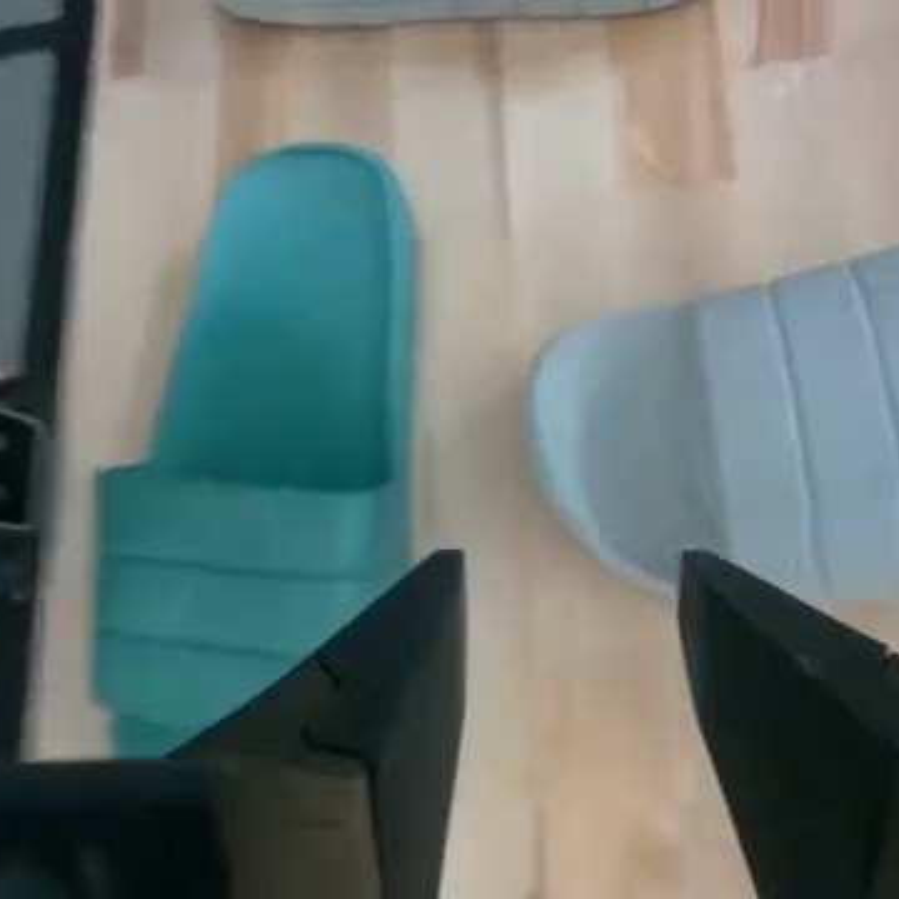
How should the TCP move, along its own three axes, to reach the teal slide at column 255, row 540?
0.084 metres left, 0.051 metres down and 0.109 metres forward

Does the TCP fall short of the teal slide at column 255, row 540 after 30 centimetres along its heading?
No

